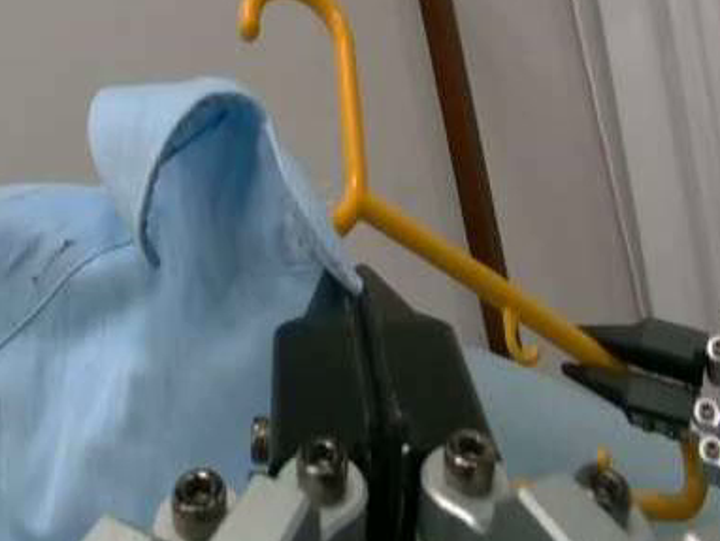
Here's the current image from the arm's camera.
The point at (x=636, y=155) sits one hundred twenty-one centimetres from the camera.
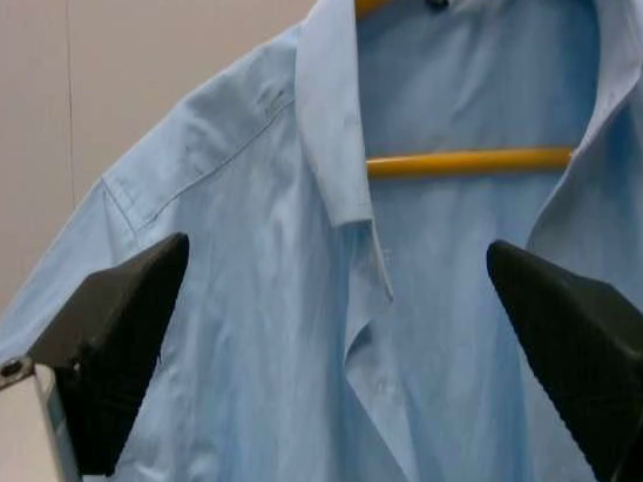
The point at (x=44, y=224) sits forty-two centimetres from the camera.
